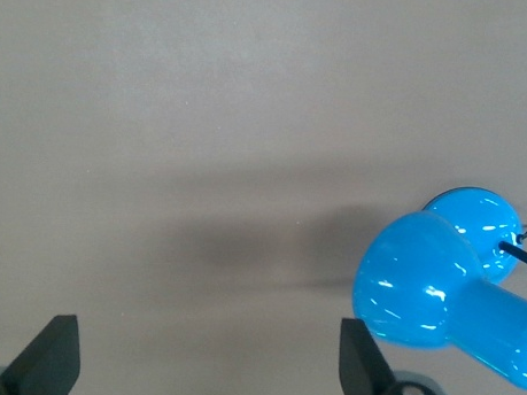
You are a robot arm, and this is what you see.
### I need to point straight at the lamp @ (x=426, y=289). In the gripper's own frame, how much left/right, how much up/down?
146 mm to the right, 49 mm down.

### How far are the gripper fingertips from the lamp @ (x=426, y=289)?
217 mm.

